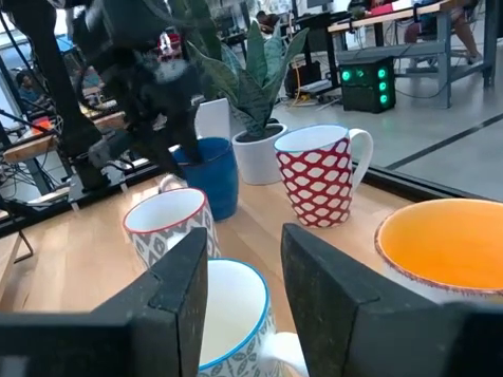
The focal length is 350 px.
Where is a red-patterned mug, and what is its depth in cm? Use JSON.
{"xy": [321, 183], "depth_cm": 37.4}
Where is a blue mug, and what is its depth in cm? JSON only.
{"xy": [211, 175], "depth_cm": 46.5}
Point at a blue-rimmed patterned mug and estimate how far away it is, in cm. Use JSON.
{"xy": [246, 352], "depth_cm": 16.1}
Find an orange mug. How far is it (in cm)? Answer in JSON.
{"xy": [463, 246], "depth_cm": 21.5}
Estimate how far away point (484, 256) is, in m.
0.209
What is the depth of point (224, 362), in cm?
15.7
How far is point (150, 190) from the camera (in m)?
0.689
